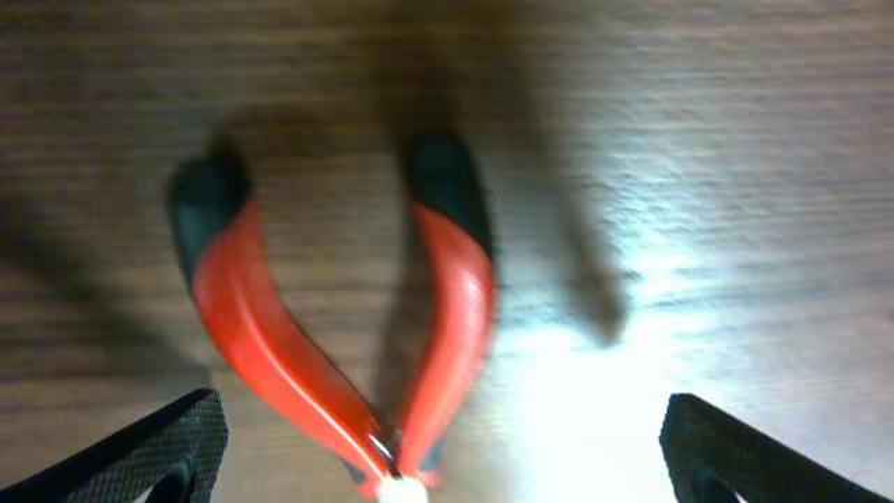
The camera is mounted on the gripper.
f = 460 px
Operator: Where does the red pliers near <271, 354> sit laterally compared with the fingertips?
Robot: 3.0 cm left
